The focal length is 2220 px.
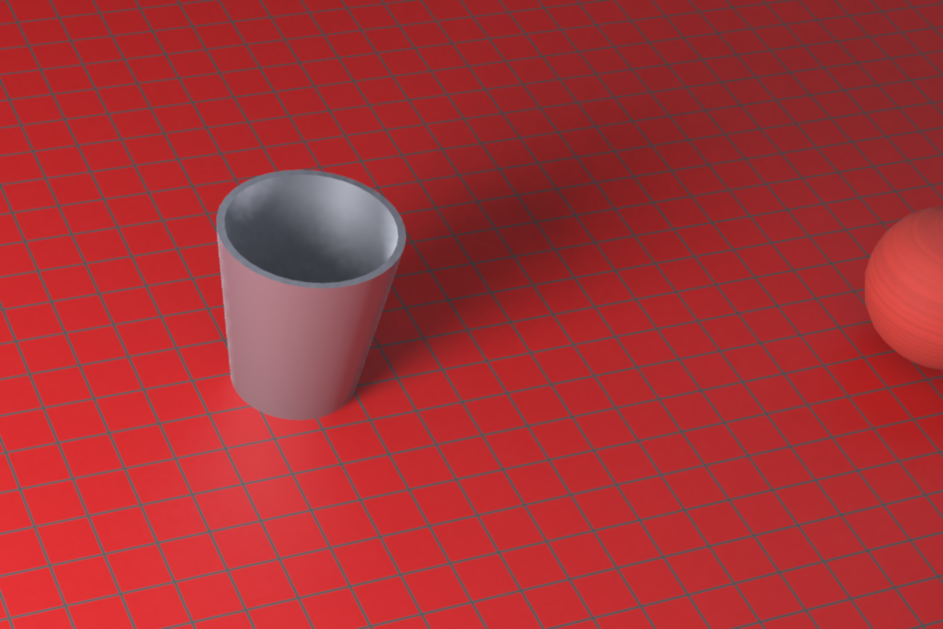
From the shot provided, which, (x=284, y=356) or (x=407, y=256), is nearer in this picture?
(x=284, y=356)

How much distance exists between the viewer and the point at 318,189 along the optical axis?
0.859 meters

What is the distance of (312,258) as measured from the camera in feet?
2.870

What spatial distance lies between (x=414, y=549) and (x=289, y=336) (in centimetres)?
9.1

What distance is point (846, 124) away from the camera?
107.2 centimetres

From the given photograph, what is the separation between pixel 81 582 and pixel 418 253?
0.236 meters

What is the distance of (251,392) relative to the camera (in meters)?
0.857

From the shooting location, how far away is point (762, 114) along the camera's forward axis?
1.069m

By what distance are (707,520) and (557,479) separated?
59 millimetres

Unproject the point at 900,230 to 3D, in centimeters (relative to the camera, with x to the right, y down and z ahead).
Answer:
(17.7, -3.5, 91.8)

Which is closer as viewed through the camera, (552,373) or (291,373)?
(291,373)

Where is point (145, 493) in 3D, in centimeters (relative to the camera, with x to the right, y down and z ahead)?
(-12.0, 6.6, 81.9)

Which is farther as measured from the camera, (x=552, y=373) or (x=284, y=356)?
(x=552, y=373)

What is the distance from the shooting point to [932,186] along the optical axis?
1.042 meters

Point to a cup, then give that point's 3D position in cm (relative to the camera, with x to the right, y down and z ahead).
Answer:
[297,322], at (-6.4, 0.3, 81.8)

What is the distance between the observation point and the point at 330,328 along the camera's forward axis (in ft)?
2.700

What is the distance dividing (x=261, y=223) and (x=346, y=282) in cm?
6.5

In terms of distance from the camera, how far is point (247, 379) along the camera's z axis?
85.3 centimetres
